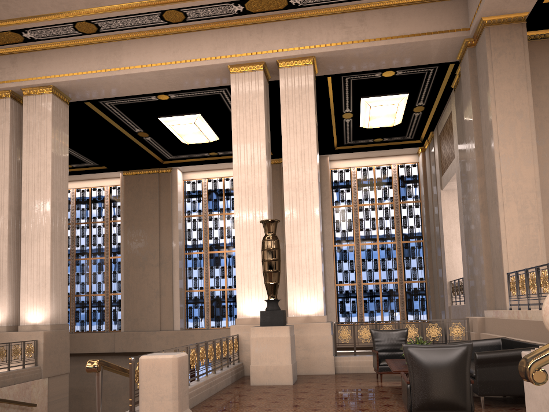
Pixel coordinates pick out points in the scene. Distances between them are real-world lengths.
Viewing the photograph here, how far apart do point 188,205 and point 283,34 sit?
351 inches

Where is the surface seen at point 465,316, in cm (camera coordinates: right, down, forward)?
(459, 263, 1204)

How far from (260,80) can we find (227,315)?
30.1 feet

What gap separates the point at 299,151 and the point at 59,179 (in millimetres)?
5466

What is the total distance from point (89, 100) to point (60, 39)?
1.49 meters

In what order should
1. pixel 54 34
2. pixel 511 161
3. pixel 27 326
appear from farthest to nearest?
pixel 54 34, pixel 27 326, pixel 511 161

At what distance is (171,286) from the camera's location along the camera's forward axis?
17.3 metres

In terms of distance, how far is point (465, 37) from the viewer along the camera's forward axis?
10313 mm

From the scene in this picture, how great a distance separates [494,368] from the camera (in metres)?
5.68

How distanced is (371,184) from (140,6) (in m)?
9.78

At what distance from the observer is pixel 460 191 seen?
12.1m

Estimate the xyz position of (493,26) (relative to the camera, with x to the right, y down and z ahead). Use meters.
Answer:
(3.94, -3.20, 9.64)

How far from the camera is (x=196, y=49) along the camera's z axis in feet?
36.3

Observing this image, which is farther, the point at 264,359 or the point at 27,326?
the point at 27,326

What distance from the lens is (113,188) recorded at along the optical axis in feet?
62.3

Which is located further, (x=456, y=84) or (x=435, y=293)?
(x=435, y=293)

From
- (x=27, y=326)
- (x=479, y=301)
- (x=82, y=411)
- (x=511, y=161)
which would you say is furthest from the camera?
(x=82, y=411)

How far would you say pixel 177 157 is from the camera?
17432 millimetres

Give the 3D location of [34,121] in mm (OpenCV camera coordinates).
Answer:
(-5314, -1853, 11527)

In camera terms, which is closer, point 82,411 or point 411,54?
point 411,54

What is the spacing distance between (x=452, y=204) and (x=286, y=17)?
707 centimetres

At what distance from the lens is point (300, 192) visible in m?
10.3

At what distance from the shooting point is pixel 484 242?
377 inches
